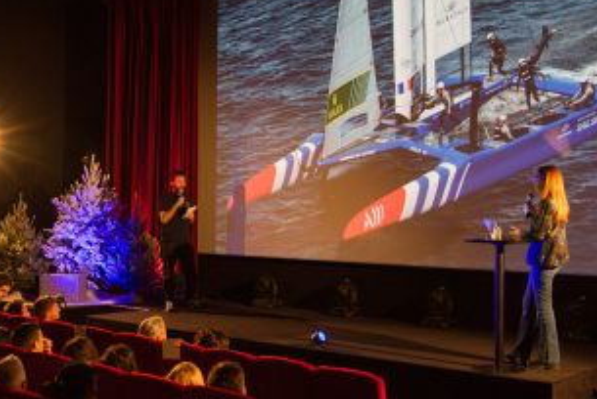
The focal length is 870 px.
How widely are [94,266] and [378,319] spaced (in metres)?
3.81

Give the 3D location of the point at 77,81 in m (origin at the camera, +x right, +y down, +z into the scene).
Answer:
(-3.10, -1.66, 12.15)

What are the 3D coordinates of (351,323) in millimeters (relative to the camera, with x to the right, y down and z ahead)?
(502, 1183, 8273)

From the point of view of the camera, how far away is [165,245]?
9.88 metres

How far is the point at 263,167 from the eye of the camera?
1002cm

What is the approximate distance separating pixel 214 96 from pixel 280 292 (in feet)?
8.54

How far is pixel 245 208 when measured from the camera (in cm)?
1019

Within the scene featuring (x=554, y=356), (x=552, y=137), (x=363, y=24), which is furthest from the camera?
(x=363, y=24)

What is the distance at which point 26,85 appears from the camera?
1171cm

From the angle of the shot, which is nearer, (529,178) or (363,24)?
(529,178)

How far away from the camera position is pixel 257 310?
9460 millimetres

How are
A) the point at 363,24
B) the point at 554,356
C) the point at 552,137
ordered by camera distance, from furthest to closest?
the point at 363,24 → the point at 552,137 → the point at 554,356

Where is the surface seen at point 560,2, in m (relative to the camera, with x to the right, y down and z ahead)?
(2.25, -1.69, 7.46)

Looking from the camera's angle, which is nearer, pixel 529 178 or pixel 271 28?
pixel 529 178

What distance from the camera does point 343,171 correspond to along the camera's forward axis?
9129 mm

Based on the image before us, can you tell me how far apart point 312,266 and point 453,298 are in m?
1.84

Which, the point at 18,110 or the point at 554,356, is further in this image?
the point at 18,110

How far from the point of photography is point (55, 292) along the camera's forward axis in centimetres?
988

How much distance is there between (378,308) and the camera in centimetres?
881

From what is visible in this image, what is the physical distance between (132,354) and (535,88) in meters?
4.59

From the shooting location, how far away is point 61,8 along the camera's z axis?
12206 mm

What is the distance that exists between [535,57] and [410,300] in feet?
8.57

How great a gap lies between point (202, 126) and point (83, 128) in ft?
7.43
